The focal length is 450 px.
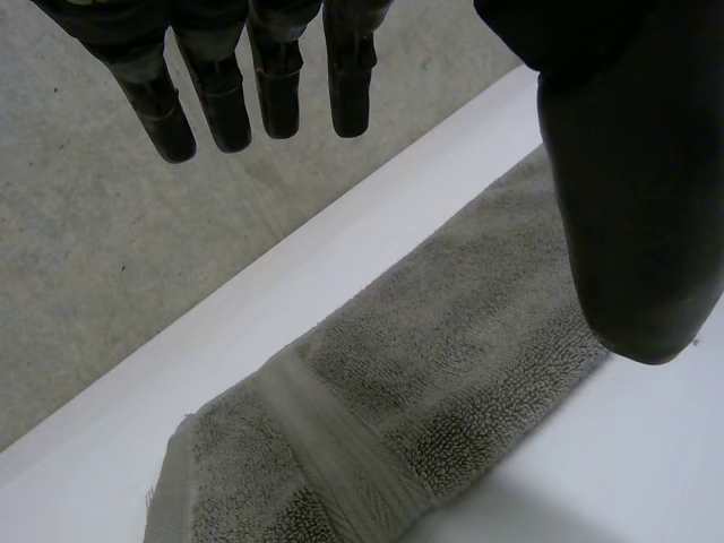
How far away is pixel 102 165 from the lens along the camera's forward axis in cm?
57.0

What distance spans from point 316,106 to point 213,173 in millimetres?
203

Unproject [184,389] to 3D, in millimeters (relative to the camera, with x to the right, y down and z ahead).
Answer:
(-176, 113, 436)

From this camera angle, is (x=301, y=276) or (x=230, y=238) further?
(x=230, y=238)

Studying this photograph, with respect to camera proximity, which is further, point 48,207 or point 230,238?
point 230,238

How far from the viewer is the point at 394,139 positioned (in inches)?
31.65

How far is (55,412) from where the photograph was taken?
56.6cm

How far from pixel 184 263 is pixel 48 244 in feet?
0.537

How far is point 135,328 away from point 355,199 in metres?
0.370

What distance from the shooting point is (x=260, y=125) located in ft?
2.202

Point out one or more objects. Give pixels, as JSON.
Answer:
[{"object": "band", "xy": [329, 442]}, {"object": "towel", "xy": [453, 362]}]

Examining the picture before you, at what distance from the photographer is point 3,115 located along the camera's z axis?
0.513 metres

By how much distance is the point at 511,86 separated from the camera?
2.753 ft

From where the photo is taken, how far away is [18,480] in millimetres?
447

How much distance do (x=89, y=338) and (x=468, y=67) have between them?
32.15 inches

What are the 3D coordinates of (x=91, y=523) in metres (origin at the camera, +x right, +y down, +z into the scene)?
(-0.201, 0.184, 0.326)

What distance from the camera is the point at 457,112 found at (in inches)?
33.66

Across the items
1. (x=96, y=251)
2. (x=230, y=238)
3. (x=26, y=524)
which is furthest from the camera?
(x=230, y=238)
